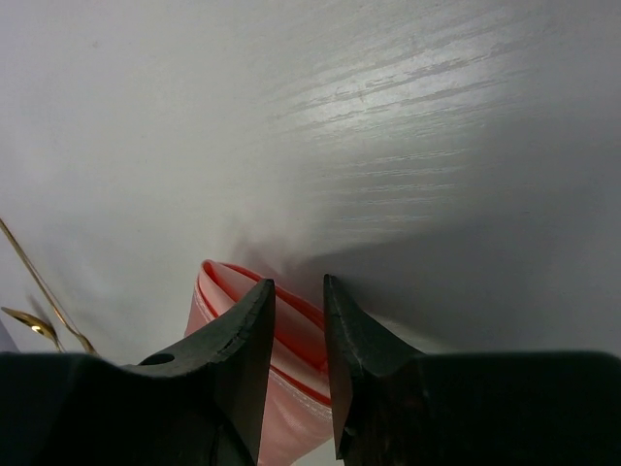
viewer distance to the spot at (x=393, y=135) (centimetres): 11.2
distance from camera to the spot at (x=371, y=66) (centimetres): 10.7
the spot at (x=530, y=327) or the spot at (x=174, y=165) farther away: spot at (x=174, y=165)
the spot at (x=323, y=167) depth estimate (centimetres): 13.1
the spot at (x=15, y=330) camera range (centimetres): 54.4
estimated depth of the spot at (x=376, y=197) (centimetres): 12.4
measured distance the spot at (x=530, y=327) to the spot at (x=15, y=330) (centimetres): 66.2
